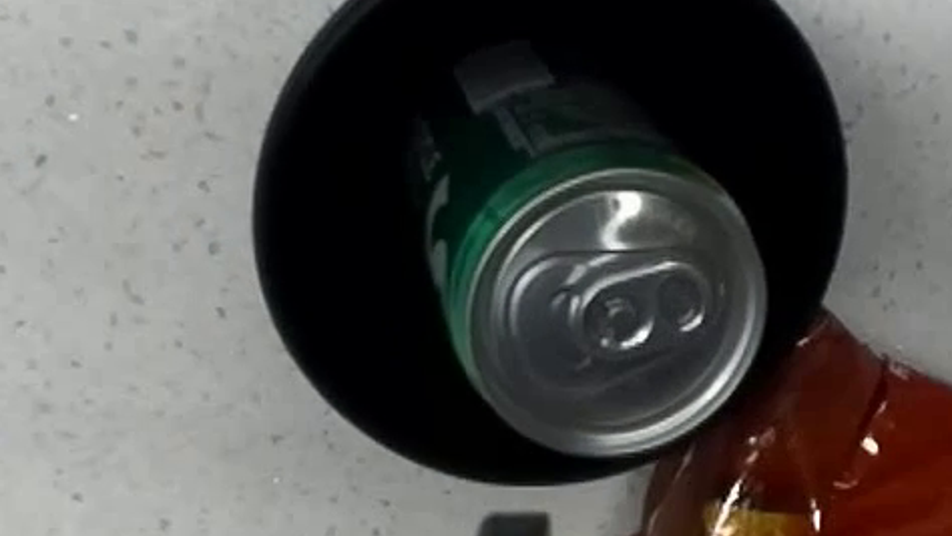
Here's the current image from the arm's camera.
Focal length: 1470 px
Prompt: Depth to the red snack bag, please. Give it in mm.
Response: 380

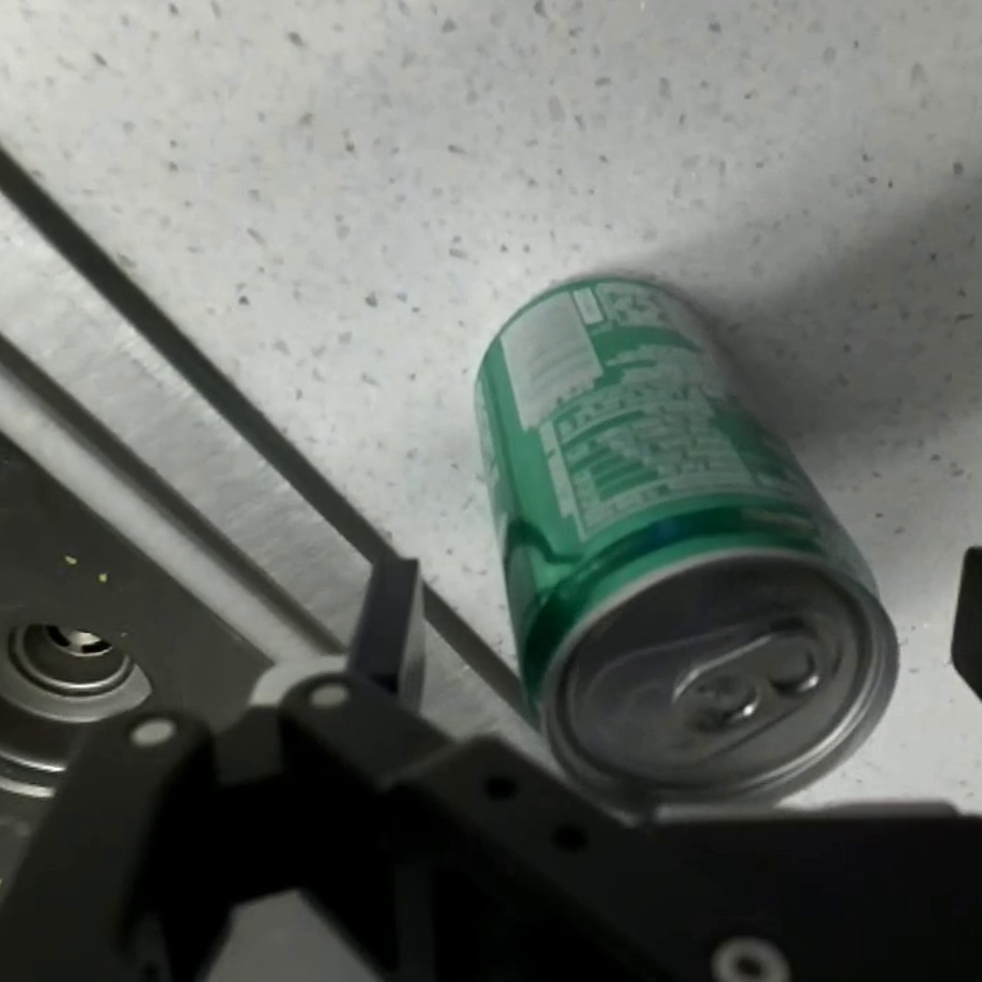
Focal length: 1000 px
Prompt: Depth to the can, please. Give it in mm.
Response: 147

